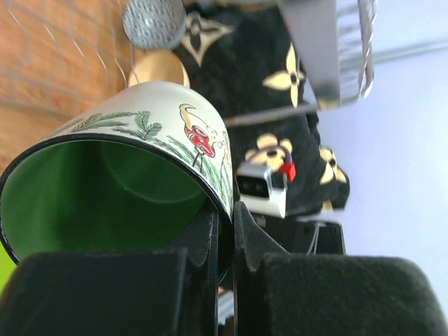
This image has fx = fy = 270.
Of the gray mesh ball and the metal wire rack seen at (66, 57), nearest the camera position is the metal wire rack.
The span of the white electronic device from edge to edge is 0.062m.
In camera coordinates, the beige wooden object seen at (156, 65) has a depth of 0.472m.
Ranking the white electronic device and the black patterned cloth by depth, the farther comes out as the black patterned cloth.
